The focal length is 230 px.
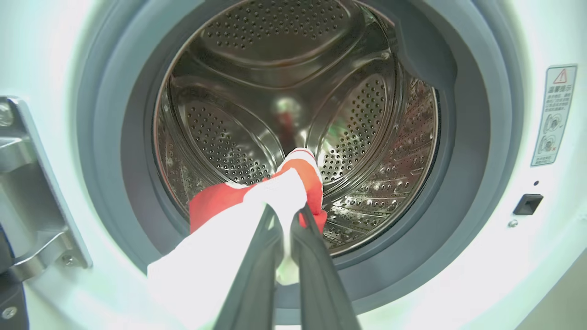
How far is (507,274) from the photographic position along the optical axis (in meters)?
0.183

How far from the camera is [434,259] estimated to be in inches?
8.04

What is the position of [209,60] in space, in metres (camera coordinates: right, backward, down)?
(-0.129, -0.345, -0.155)

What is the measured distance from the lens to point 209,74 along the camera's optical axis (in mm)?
352

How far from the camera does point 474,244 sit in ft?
0.575

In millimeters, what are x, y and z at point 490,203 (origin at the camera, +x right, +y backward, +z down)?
(152, -167, 34)

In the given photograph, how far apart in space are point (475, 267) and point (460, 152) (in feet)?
0.322

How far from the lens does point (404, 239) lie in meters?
0.250

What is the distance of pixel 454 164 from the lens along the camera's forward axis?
0.207m

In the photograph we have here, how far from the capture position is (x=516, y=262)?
17.7cm

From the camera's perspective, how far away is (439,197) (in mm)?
226

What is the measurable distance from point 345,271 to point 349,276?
0.010 m

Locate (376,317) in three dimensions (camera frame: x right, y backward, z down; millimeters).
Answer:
(80, -211, 152)

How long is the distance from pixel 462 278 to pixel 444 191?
0.258 ft

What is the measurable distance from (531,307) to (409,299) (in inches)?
4.42

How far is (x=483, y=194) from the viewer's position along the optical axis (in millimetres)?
173

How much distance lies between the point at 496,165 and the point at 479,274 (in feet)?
0.318
